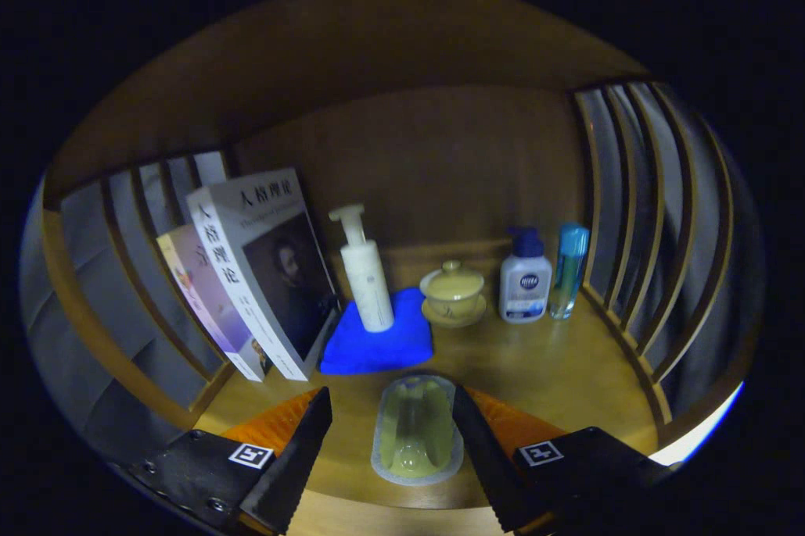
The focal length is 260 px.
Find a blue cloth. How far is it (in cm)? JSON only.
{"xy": [360, 352], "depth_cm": 28.2}
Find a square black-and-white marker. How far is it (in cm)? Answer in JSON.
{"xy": [249, 455], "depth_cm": 5.9}
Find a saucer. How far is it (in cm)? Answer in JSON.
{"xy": [436, 319], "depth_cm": 31.7}
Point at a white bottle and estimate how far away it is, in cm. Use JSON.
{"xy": [526, 268], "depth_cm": 25.4}
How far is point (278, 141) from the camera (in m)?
0.286
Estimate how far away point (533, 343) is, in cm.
26.9
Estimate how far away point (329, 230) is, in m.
0.364
